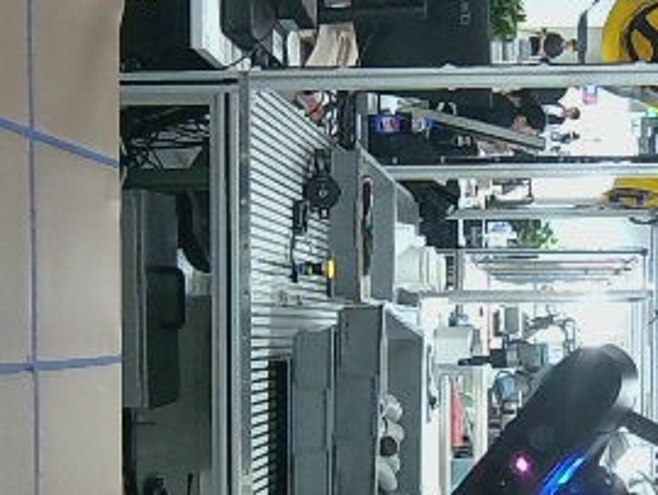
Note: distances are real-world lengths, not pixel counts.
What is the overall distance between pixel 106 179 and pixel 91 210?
0.198ft

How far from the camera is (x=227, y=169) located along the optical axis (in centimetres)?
210.9

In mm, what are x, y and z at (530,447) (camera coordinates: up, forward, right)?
(-62, 343, 62)

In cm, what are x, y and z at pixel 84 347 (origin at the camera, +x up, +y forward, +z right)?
(-11.7, 133.4, -28.0)

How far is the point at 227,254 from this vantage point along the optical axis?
208.8 centimetres

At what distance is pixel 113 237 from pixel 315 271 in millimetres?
1158

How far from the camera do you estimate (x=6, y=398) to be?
45.03 inches

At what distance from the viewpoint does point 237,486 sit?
1996 millimetres

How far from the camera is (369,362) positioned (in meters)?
2.241

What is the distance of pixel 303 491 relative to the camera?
2190 mm

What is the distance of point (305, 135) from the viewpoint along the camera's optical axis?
8.366 ft

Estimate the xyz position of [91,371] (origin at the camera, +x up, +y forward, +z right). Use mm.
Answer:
(-146, 1346, -275)

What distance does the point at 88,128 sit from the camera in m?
1.368

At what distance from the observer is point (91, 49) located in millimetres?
1386
